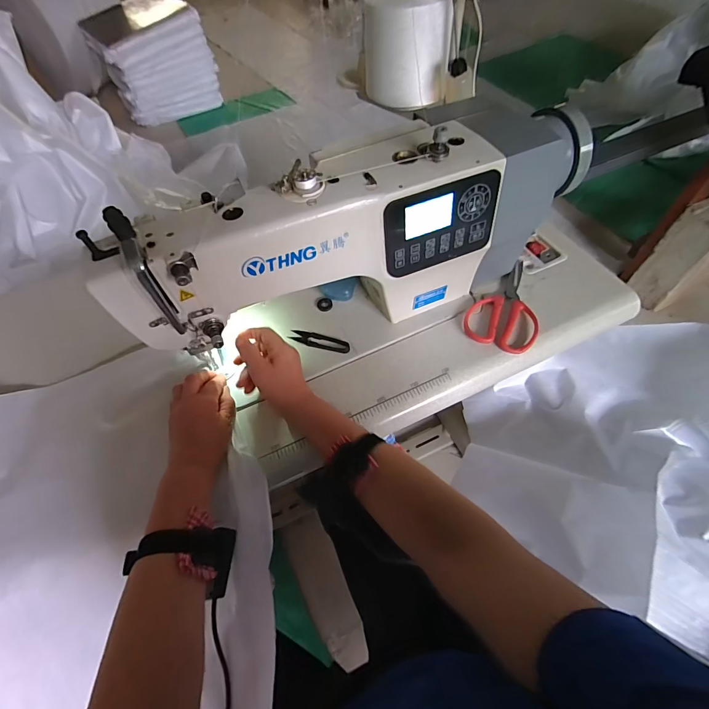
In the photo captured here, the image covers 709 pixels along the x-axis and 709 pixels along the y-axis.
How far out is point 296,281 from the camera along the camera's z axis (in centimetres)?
43.2

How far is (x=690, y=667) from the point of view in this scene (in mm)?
208

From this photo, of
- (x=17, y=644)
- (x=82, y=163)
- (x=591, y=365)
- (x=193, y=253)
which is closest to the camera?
(x=193, y=253)

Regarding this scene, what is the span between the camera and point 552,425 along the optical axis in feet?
2.42

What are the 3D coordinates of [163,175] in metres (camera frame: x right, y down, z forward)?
(-0.792, -0.744, 1.528)

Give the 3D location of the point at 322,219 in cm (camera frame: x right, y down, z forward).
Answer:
(-3.3, -14.2, 38.7)

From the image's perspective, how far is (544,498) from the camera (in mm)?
623

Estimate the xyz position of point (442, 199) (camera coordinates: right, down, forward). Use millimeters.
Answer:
(100, -177, 419)

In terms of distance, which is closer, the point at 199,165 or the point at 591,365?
the point at 591,365

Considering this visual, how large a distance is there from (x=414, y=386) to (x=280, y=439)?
19.7 cm

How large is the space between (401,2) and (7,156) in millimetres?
979

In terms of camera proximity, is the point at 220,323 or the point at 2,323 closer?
the point at 220,323

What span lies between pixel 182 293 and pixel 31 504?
33.1 cm

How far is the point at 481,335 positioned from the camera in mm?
554

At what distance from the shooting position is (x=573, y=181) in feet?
1.66

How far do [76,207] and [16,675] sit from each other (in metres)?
1.07

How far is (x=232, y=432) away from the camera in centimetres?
48.5

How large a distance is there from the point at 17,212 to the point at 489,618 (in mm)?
1400

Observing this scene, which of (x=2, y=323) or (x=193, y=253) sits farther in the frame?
(x=2, y=323)

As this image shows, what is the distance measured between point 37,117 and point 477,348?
4.895 feet

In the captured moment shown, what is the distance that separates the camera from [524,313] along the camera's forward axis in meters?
0.57

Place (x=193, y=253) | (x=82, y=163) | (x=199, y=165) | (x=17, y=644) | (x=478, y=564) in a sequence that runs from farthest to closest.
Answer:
1. (x=199, y=165)
2. (x=82, y=163)
3. (x=17, y=644)
4. (x=193, y=253)
5. (x=478, y=564)

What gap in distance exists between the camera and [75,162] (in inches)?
39.56
